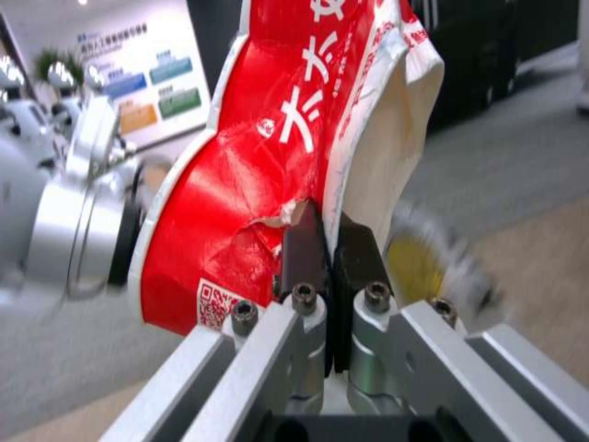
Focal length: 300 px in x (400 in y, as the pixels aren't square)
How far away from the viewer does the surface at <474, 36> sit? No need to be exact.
It's roughly 68 in from the lens.

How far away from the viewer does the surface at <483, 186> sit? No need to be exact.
It's roughly 46 in from the lens.

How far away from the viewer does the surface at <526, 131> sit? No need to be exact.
It's roughly 59 in from the lens.

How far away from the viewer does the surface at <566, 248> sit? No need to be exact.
It's roughly 30 in from the lens.

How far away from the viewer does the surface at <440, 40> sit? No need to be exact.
It's roughly 67 in from the lens.

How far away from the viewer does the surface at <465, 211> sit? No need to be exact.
It's roughly 41 in from the lens.

